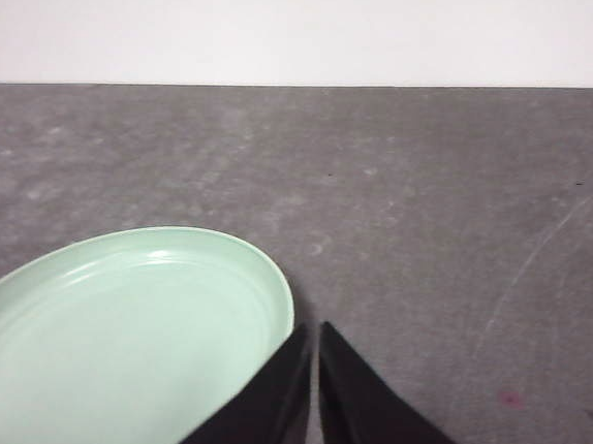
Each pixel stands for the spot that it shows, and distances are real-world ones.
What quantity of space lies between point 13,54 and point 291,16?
18.24 inches

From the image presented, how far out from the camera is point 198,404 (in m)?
0.24

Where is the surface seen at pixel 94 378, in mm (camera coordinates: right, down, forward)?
(-113, 88, 267)

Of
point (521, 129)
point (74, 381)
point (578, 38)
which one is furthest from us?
point (578, 38)

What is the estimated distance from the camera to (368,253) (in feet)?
1.17

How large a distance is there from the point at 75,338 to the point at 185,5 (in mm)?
549

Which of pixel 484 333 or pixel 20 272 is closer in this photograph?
pixel 484 333

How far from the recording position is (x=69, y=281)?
1.083 feet

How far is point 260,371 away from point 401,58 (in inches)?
25.47

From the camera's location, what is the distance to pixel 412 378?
25.6cm

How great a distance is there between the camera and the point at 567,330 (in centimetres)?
27.7

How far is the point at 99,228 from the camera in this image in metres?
0.41

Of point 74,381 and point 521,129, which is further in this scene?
point 521,129

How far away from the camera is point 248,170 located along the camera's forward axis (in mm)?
488

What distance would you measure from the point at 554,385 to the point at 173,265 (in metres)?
0.26

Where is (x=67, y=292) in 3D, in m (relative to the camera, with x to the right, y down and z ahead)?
(-0.156, 0.048, 0.324)

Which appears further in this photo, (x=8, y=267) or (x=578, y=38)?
(x=578, y=38)

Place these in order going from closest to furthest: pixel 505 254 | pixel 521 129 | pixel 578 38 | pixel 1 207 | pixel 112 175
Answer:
pixel 505 254
pixel 1 207
pixel 112 175
pixel 521 129
pixel 578 38

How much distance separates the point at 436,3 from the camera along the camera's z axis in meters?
0.62

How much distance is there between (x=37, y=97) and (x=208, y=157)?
1.284ft

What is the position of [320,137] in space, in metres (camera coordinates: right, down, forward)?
(0.029, -0.100, 0.553)

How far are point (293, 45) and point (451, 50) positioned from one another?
0.734 ft

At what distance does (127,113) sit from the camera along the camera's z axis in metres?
0.66
